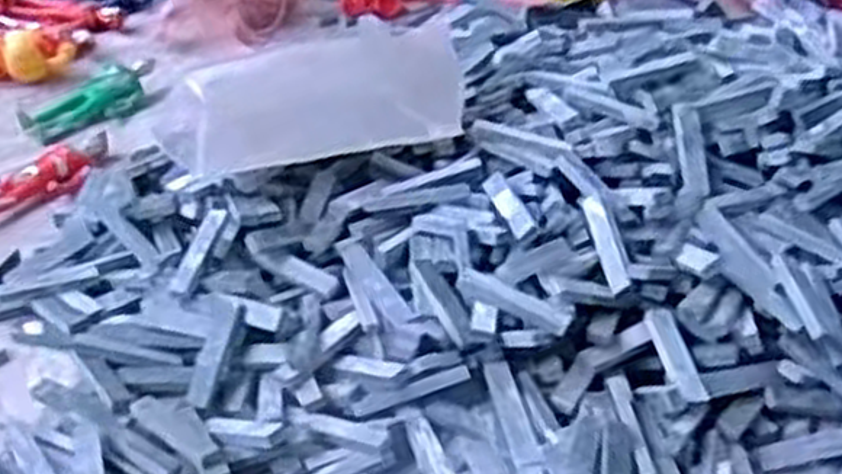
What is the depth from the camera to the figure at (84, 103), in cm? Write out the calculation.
Edge pixels: (18, 117), (150, 71)
Real span across the line of sight ~ 11.7 cm
Span in pixels = sqrt((150 - 18)**2 + (117 - 71)**2) = 140 px
Focal length ~ 1170 px
Distance = focal length * real span / span in pixels = 1170 * 11.7 / 140 = 97.8 cm
